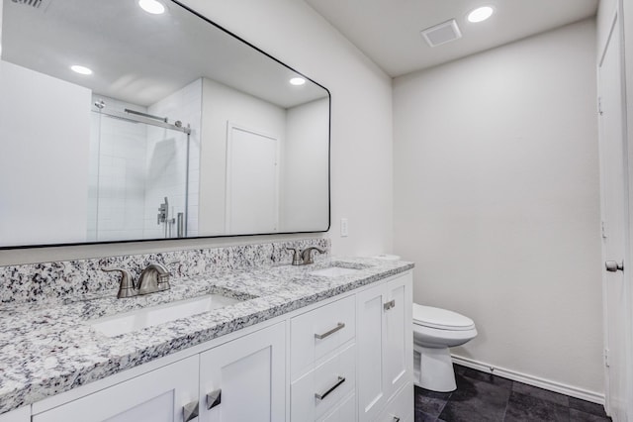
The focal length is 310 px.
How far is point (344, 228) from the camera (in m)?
2.173
